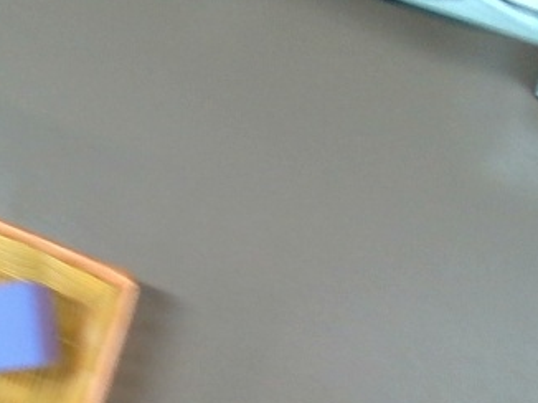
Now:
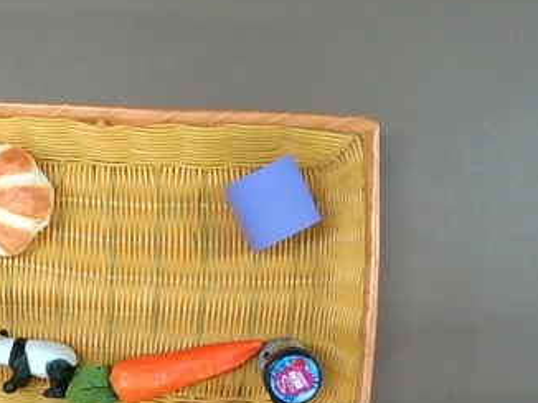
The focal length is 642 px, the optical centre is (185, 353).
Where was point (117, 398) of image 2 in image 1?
out of view
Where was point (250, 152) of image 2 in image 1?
[12, 264]
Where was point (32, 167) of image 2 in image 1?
out of view
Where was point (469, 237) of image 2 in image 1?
out of view
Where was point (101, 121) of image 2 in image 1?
out of view
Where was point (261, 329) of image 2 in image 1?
out of view
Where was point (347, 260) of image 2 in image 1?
out of view
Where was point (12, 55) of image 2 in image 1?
out of view
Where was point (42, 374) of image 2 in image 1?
out of view
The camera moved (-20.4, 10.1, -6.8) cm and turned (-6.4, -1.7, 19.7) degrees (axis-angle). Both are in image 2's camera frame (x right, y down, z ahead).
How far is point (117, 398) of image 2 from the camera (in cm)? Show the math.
Match in image 1: out of view, so can't triangulate
Depth ≈ 60.0 cm
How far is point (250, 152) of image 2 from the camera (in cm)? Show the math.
Match in image 1: (12, 264)
Lens distortion: small
Without the rotation = (12, 264) rotated by (6.4, 1.7, -19.7) degrees = (-3, 253)
Disparity in x = -3 − 250 = -253 px
Pixels from centre = -3 − 185 = -188 px
Depth = (focal length × move right − pixels from centre × move ahead) ÷ disparity = (642 × (-20.4) − (-188) × (-6.8)) ÷ (-253) = (-13096.8 − 1278.4) ÷ (-253) = -14375.2 ÷ (-253) = 56.8 cm
